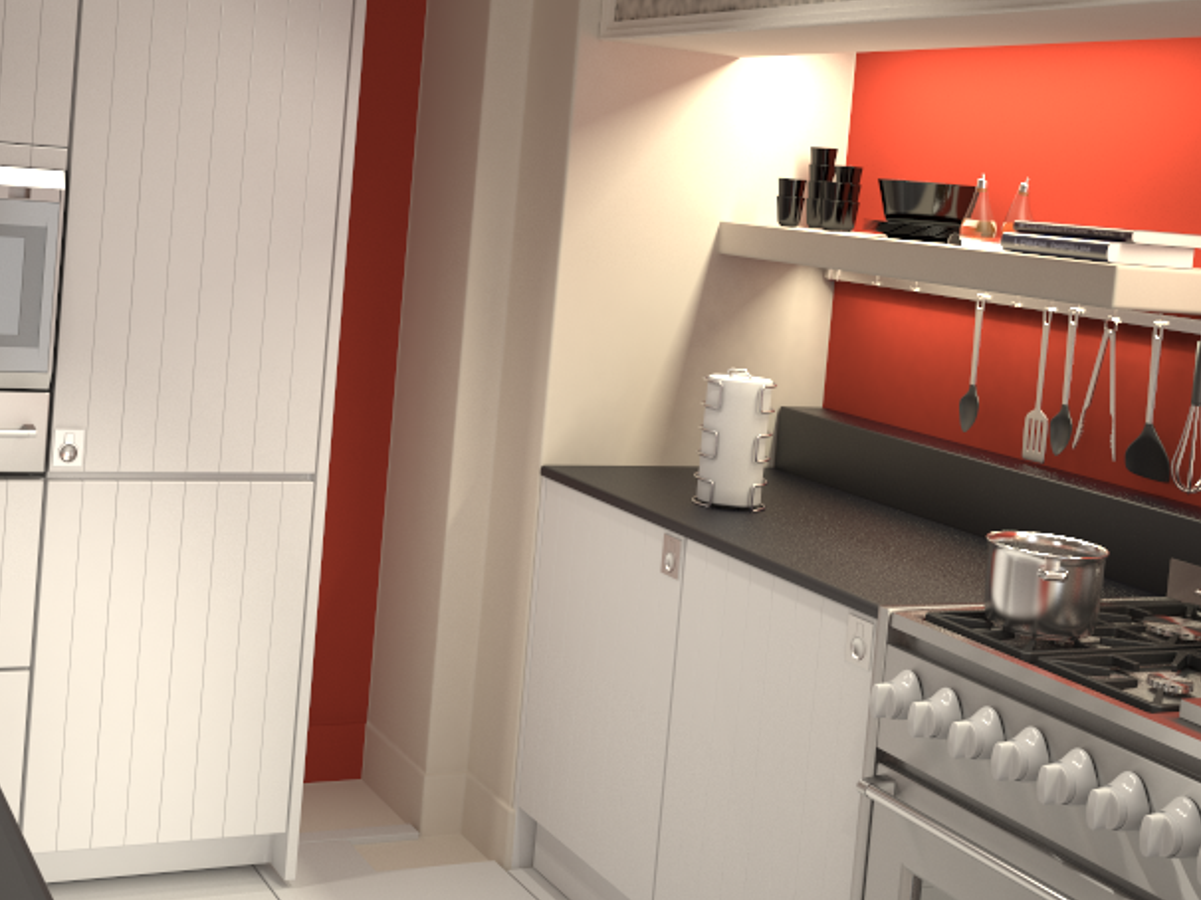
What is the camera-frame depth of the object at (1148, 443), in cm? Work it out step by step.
Opposite edges: (1155, 322), (1162, 482)
Actual size across the view ≈ 32.8 cm
Apparent size = √((1162 - 1155)² + (482 - 322)²) = 160 px
Focal length ≈ 1760 px
Distance from the camera = focal length · actual size / apparent size = 1760 · 32.8 / 160 = 360.8 cm
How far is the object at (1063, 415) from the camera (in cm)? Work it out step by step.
Opposite edges: (1069, 312), (1060, 453)
Actual size across the view ≈ 30.7 cm
Apparent size = √((1069 - 1060)² + (453 - 312)²) = 141 px
Distance from the camera = focal length · actual size / apparent size = 1760 · 30.7 / 141 = 383.2 cm
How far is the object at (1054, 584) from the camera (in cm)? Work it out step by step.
Opposite edges: (988, 583), (1103, 583)
Actual size across the view ≈ 19.8 cm
Apparent size = 1103 - 988 = 115 px
Distance from the camera = focal length · actual size / apparent size = 1760 · 19.8 / 115 = 303.0 cm
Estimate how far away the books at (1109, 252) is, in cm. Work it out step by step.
Opposite edges: (1000, 242), (1192, 260)
Actual size across the view ≈ 38.8 cm
Apparent size = √((1192 - 1000)² + (260 - 242)²) = 193 px
Distance from the camera = focal length · actual size / apparent size = 1760 · 38.8 / 193 = 353.8 cm
